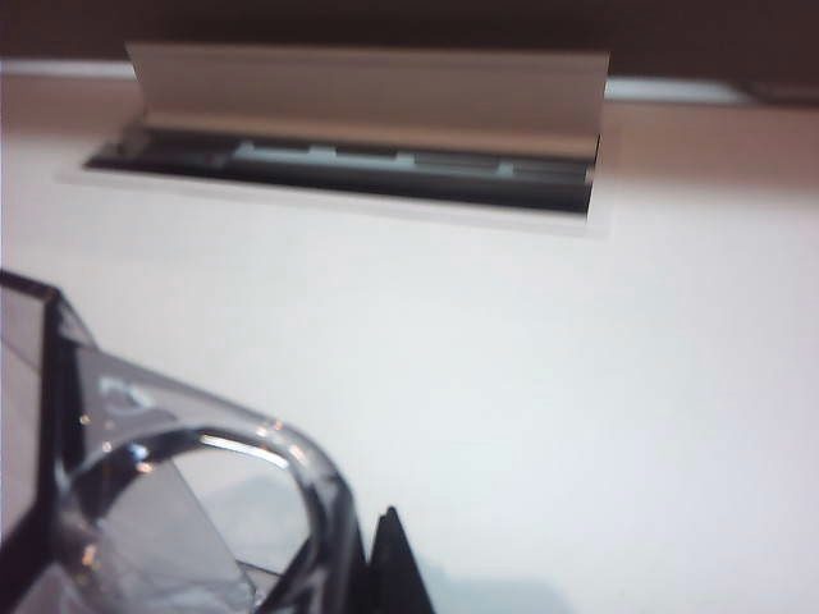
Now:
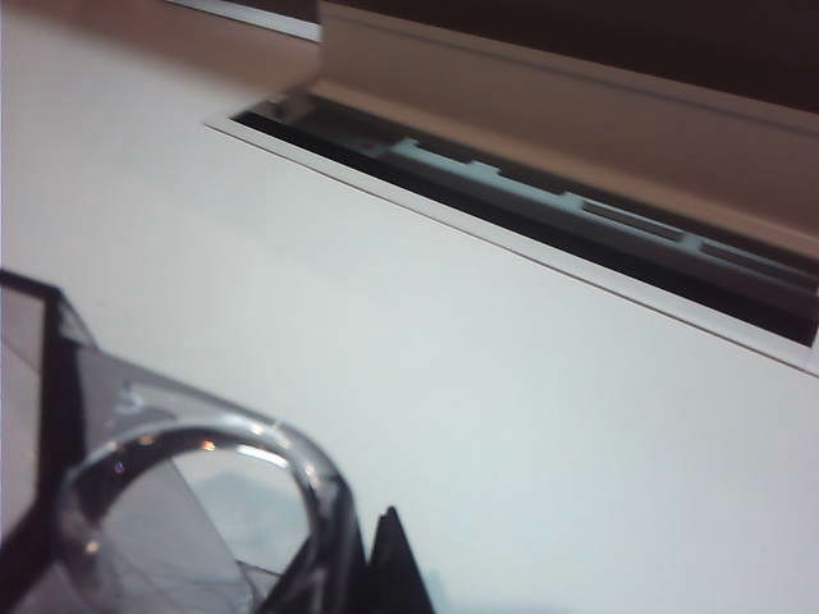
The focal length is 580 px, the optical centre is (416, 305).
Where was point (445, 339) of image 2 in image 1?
[337, 288]
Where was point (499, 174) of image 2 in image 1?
[336, 153]
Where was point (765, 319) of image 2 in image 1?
[558, 206]
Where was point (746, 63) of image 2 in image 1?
[498, 21]
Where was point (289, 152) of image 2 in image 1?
[149, 180]
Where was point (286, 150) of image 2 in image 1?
[144, 179]
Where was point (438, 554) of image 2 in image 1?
[377, 427]
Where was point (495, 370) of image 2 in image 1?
[381, 297]
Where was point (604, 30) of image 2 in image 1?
[386, 17]
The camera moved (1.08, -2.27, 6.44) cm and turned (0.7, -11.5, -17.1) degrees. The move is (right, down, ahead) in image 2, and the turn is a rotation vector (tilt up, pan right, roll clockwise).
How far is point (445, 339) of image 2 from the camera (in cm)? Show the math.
Same point in image 1: (337, 288)
Lens distortion: small
Corrected for the turn = (337, 288) rotated by (-0.7, 11.5, 17.1) degrees = (460, 290)
Shift in y = 290 - 339 = -49 px
Pixels from centre = 290 - 305 = -15 px
Depth = (focal length * move down - pixels from centre * move ahead) / shift = (580 * (-2.27) - (-15) * 6.44) / (-49) = (-1316.6 - (-96.6)) / (-49) = -1220 / (-49) = 24.9 cm
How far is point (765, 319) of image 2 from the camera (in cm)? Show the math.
Same point in image 1: (558, 206)
Lens distortion: small
Corrected for the turn = (558, 206) rotated by (-0.7, 11.5, 17.1) degrees = (712, 274)
Shift in x = 712 - 765 = -53 px
Pixels from centre = 712 - 416 = 296 px
Depth = (focal length * move right - pixels from centre * move ahead) / shift = (580 * 1.08 - 296 * 6.44) / (-53) = (626.4 - 1906.24) / (-53) = -1279.84 / (-53) = 24.1 cm
